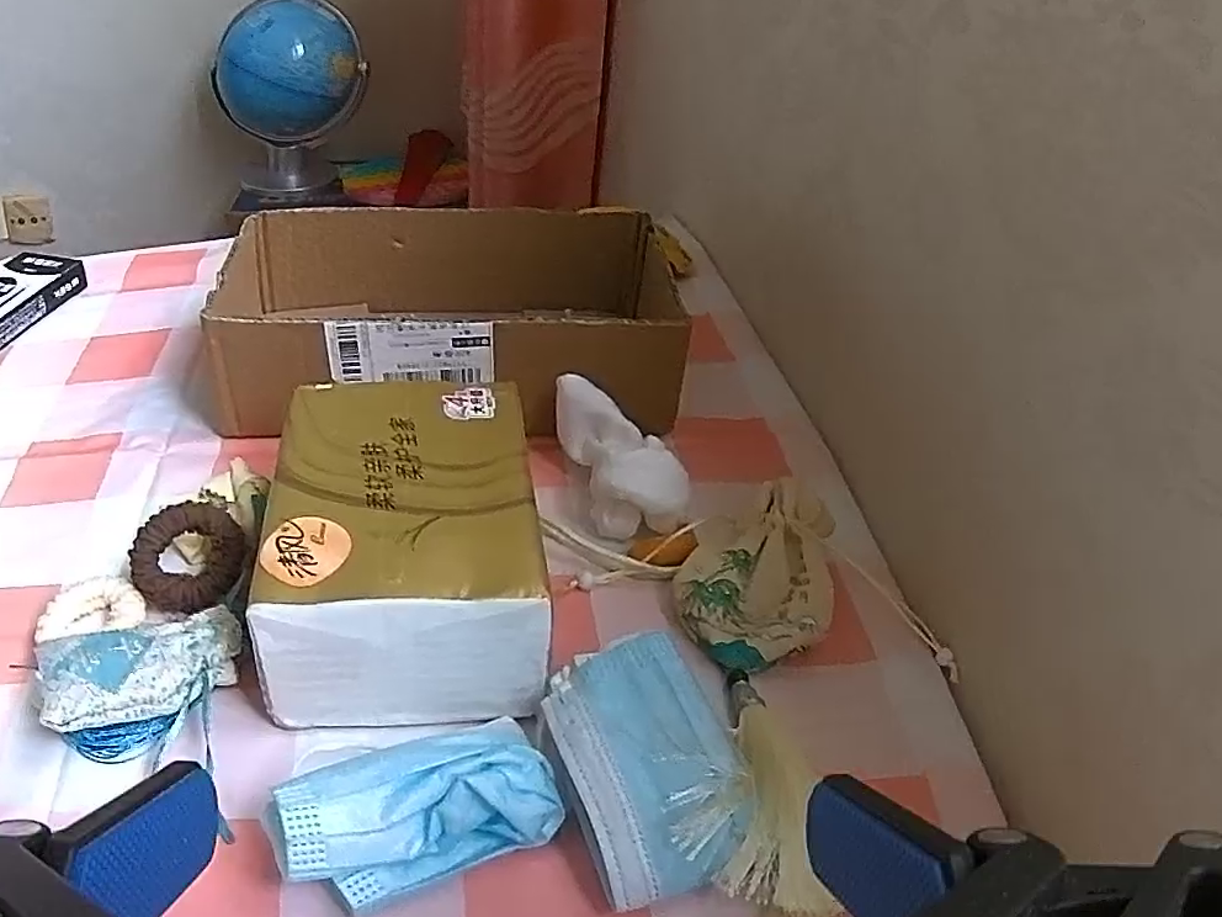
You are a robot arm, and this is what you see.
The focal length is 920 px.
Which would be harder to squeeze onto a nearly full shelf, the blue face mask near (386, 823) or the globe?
The globe.

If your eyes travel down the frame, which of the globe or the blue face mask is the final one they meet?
The blue face mask.

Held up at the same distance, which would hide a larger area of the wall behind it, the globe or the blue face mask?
The globe.

